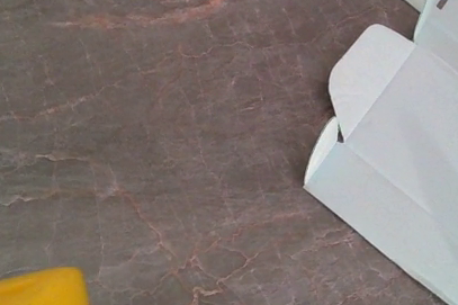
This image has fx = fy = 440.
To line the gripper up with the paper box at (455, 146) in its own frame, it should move 10.5 cm to the right and 8.0 cm down.
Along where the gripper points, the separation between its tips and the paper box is 19.6 cm.
